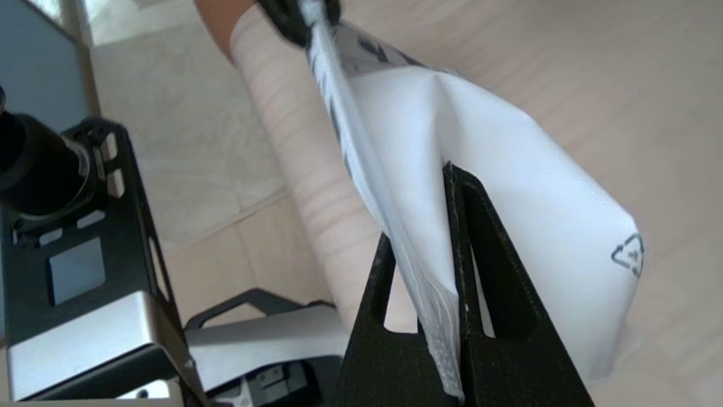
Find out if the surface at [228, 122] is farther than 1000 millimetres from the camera Yes
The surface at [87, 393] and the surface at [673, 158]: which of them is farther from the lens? The surface at [87, 393]
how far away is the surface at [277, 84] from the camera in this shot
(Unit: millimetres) 339 millimetres
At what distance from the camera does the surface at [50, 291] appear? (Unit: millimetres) 529 millimetres
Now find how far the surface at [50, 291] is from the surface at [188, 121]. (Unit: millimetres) 964 millimetres
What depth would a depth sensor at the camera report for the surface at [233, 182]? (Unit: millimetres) 1295 millimetres
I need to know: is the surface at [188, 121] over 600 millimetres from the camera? Yes
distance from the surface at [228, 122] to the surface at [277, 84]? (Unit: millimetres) 1091 millimetres
